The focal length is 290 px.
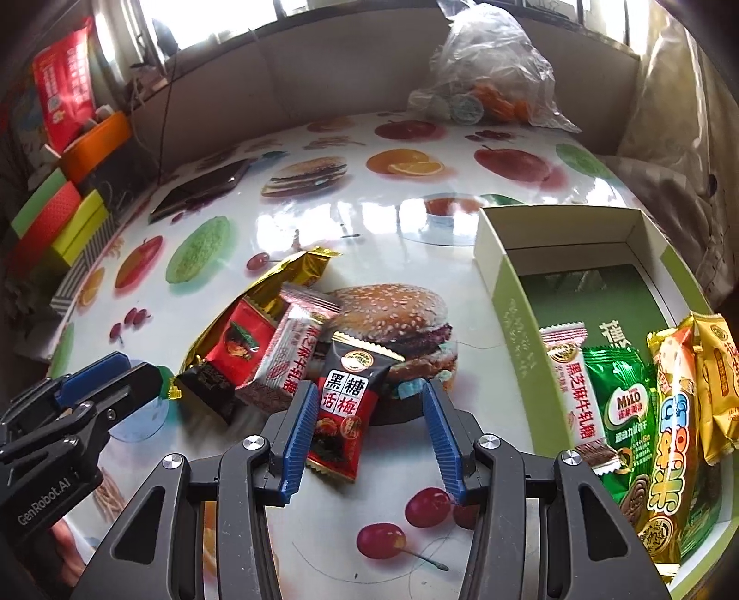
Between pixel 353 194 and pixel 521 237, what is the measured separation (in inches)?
5.76

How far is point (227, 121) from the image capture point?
1.335 feet

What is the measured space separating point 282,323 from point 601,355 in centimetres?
16.6

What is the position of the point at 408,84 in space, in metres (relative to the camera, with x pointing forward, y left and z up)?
(0.365, -0.070, 0.392)

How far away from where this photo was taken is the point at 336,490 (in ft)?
0.357

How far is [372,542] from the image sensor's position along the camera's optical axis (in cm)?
9.3

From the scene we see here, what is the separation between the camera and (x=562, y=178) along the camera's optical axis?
0.214 m

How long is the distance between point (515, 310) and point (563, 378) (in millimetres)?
38

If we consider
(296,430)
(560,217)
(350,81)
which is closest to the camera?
(296,430)

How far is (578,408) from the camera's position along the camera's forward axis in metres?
0.089

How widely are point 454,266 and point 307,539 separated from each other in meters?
0.170

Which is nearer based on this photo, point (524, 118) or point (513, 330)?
point (513, 330)

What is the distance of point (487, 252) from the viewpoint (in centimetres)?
14.3

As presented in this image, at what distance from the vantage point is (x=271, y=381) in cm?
12.2

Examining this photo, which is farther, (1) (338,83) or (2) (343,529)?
(1) (338,83)

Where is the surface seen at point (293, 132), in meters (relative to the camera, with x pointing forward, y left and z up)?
(0.388, 0.123, 0.299)

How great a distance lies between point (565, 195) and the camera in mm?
197

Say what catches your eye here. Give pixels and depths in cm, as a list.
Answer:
- red packet (240, 344): 13.4 cm
- pink-white nougat packet (296, 351): 13.1 cm
- green box (508, 296): 12.1 cm
- black-and-red plum packet (344, 411): 11.3 cm
